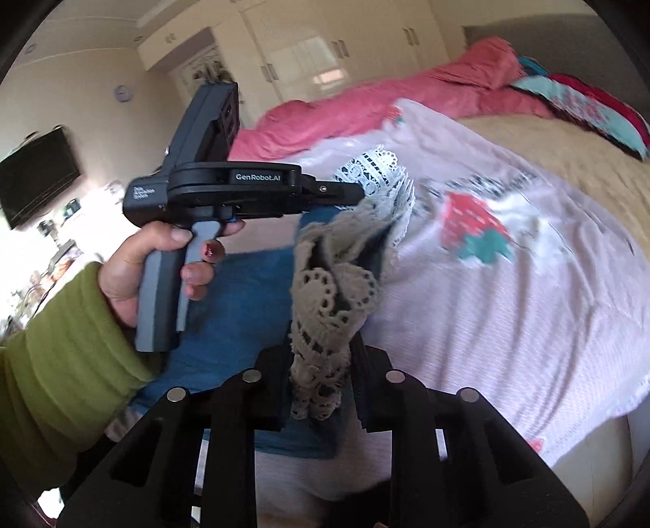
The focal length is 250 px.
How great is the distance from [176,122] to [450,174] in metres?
3.45

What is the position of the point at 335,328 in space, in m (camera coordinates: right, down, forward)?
(0.004, 0.022, 0.089)

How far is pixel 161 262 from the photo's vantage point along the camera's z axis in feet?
0.50

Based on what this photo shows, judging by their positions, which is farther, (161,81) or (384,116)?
(161,81)

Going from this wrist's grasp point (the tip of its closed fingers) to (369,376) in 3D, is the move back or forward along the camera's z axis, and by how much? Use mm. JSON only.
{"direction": "back", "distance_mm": 48}

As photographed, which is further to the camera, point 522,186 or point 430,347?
point 522,186

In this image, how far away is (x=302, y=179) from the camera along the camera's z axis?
0.16 m

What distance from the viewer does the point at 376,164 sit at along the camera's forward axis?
0.622 ft

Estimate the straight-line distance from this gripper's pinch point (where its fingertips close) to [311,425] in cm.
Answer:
6.7

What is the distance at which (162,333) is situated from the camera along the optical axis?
0.509ft

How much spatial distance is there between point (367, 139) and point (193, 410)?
658 mm

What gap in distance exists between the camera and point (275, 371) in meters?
0.09

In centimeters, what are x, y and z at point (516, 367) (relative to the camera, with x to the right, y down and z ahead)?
(12.6, 6.5, 11.6)

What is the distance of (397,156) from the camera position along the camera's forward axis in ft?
1.45

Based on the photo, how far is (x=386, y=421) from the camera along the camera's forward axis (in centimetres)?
6.4

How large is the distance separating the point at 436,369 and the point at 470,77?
1104 millimetres

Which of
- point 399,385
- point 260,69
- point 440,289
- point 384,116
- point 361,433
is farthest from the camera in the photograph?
point 260,69

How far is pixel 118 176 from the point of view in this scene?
1572 mm

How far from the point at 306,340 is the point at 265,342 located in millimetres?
116

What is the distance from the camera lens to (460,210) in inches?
8.98

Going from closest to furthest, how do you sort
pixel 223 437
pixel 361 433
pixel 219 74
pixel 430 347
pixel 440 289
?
pixel 223 437
pixel 361 433
pixel 430 347
pixel 440 289
pixel 219 74

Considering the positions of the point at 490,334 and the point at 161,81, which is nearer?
the point at 490,334

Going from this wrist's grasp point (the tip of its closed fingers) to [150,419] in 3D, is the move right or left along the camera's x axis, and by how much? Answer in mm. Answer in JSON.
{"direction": "left", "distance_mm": 53}

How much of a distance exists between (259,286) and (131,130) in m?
2.77

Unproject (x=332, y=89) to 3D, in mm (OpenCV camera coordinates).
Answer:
(99, -1920, 2199)

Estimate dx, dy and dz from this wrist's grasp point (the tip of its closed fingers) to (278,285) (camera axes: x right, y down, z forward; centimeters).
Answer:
(-4.5, -1.9, 11.4)

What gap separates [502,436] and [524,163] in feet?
1.30
